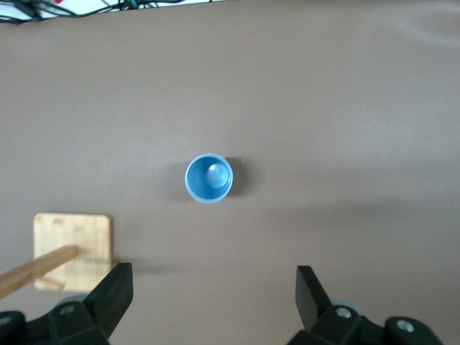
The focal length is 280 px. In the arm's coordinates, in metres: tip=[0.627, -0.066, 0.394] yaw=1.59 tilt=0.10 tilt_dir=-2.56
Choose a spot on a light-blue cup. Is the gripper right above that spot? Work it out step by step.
Light-blue cup: pixel (210, 172)
Where the gripper would land: (238, 205)
Gap right in the image ≈ -0.053 m
Gap up in the image ≈ 0.067 m
Image right, in the arm's axes = (cos(yaw), sin(yaw)) = (cos(1.59), sin(1.59)) = (-0.019, 1.000)
Image up, in the arm's axes = (-sin(yaw), cos(yaw)) = (-1.000, -0.019)
Move = gap right · image right + gap up · image up = -0.053 · (-0.019, 1.000) + 0.067 · (-1.000, -0.019) = (-0.066, -0.054) m
Goal = tip + move = (0.627, -0.066) + (-0.066, -0.054) = (0.561, -0.120) m
Distance to move = √((-0.066)² + (-0.054)²) = 0.085 m
Lined up (within 0.02 m)? 0.085 ≥ 0.02, so no
